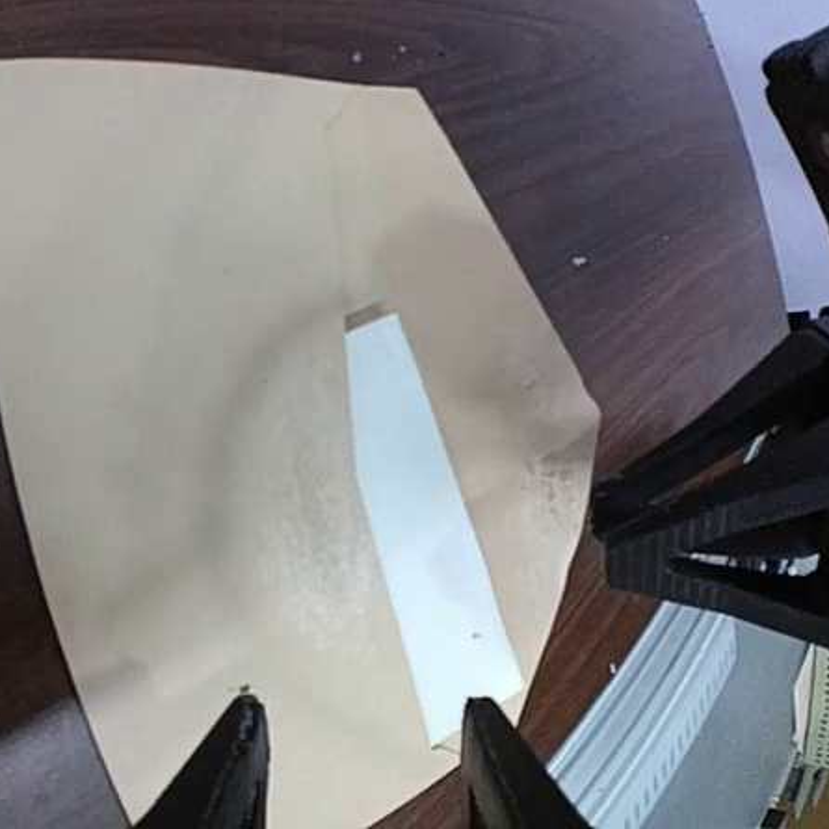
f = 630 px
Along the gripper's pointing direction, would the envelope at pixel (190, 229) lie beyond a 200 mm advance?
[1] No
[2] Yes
[1] No
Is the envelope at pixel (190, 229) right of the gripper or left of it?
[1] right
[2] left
[2] left
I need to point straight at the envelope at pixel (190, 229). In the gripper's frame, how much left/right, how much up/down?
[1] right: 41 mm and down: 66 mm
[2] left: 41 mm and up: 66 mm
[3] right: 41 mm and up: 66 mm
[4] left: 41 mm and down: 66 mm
[2] left: 41 mm and up: 66 mm
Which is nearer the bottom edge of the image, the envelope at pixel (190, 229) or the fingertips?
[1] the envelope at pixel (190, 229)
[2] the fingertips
[2] the fingertips
